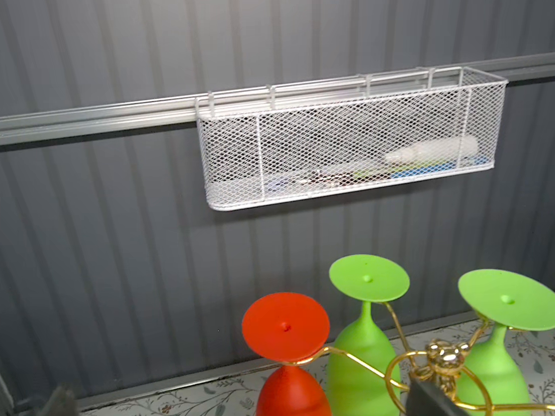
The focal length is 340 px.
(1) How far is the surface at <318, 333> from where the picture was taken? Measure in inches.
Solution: 11.3 in or so.
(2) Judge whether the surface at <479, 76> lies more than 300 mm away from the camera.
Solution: yes
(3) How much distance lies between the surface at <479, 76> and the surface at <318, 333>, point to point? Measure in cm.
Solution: They're about 42.6 cm apart.
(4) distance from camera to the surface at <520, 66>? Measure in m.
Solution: I'd estimate 0.577 m.
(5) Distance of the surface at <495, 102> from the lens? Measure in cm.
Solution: Depth: 45.6 cm.
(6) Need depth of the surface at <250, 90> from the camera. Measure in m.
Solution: Roughly 0.480 m from the viewpoint.
